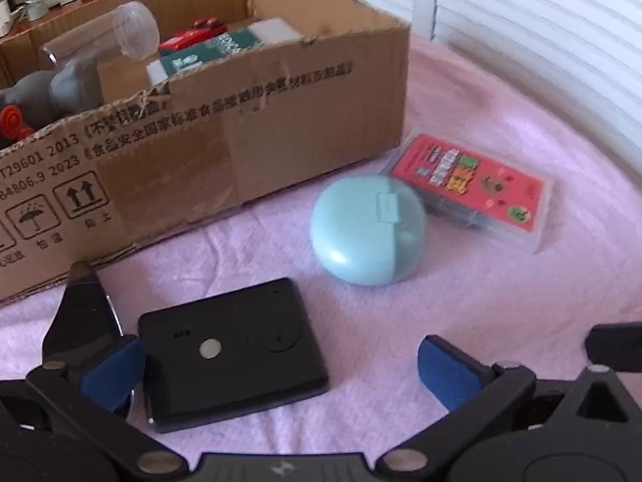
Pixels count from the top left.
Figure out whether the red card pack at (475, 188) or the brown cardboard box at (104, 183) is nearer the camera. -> the brown cardboard box
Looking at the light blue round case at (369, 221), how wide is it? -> 49 mm
